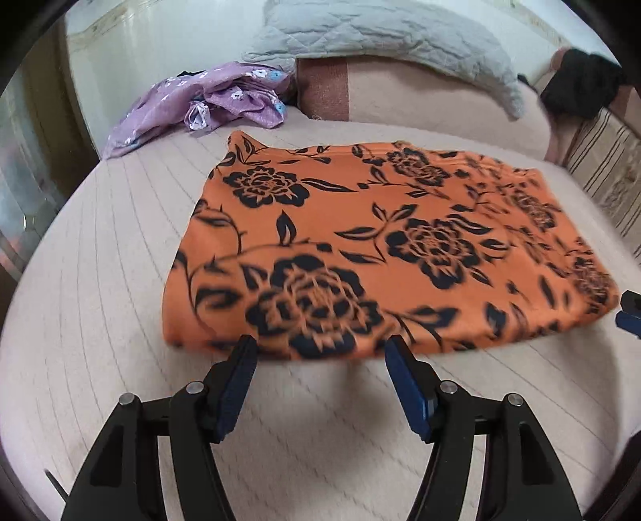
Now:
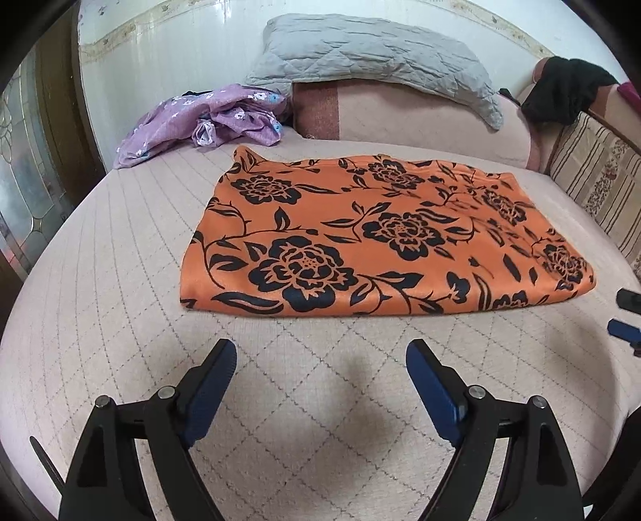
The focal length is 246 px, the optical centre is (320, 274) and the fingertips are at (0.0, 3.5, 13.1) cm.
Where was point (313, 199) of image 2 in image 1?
[323, 200]
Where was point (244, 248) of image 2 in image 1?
[238, 273]
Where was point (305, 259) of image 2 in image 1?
[316, 289]
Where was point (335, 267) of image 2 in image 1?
[355, 301]
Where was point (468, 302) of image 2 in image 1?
[504, 338]
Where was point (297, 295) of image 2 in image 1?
[307, 346]
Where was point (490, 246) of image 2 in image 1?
[526, 264]
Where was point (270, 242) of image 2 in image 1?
[272, 264]
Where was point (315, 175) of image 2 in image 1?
[325, 166]
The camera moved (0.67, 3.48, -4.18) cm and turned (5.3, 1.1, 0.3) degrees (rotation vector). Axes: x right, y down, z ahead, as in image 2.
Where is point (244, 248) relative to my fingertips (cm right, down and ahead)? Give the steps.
In image 1: (238, 273)
Lens distortion: small
Without the rotation = (238, 273) rotated by (-5.3, -1.1, -0.3) degrees = (232, 296)
Disparity in y = 296 - 248 = 48 px
Pixels from centre = 296 - 274 = 22 px
Depth = (focal length * move down - pixels from centre * move ahead) / disparity = (246 * 3.48 - 22 * (-4.18)) / 48 = (856.08 - (-91.96)) / 48 = 948.04 / 48 = 19.8 cm
Right of the camera ~ -6.4 cm
Down from the camera ~ -2.2 cm
Offset = (right, down, depth) - fingertips = (-6.4, -2.2, 19.8) - (0.0, 3.5, 13.1) = (-6.4, -5.7, 6.7) cm
Would closing now pinch that exact spot? no
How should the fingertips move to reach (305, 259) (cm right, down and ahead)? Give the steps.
In image 1: (316, 289)
Lens distortion: small
Without the rotation = (316, 289) rotated by (-5.3, -1.1, -0.3) degrees = (311, 312)
Disparity in y = 312 - 259 = 53 px
Pixels from centre = 312 - 274 = 38 px
Depth = (focal length * move down - pixels from centre * move ahead) / disparity = (246 * 3.48 - 38 * (-4.18)) / 53 = (856.08 - (-158.84)) / 53 = 1014.92 / 53 = 19.1 cm
Right of the camera = (x - centre x) * depth / focal length = (305 - 320) * 19.1 / 246 = -1.2 cm
Down from the camera = (y - centre y) * depth / focal length = (259 - 274) * 19.1 / 246 = -1.2 cm
Offset = (right, down, depth) - fingertips = (-1.2, -1.2, 19.1) - (0.0, 3.5, 13.1) = (-1.2, -4.7, 6.0) cm
Would closing now pinch that exact spot? no
